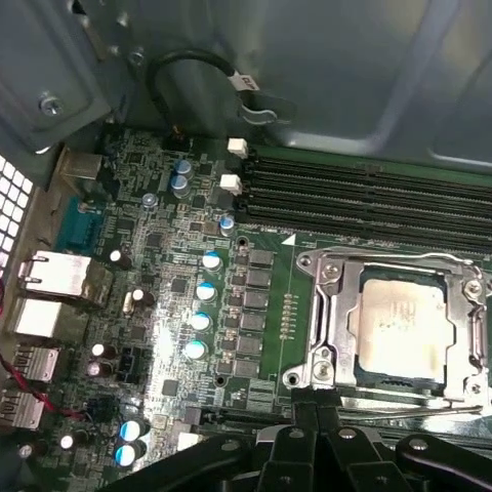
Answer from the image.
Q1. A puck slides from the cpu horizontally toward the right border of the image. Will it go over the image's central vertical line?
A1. No

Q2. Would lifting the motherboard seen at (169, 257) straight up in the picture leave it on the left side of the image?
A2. Yes

